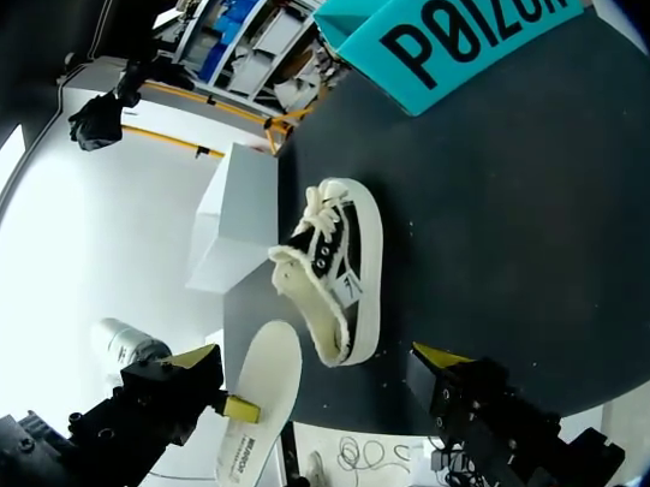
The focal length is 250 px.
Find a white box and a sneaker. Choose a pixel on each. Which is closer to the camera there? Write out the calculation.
White box: at (236, 218), depth ≈ 52.0 cm
Sneaker: at (329, 263), depth ≈ 28.7 cm
Compare the depths: 28.7 < 52.0
Closer to the camera: sneaker
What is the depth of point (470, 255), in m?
0.23
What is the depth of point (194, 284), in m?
0.71
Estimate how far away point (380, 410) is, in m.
0.27
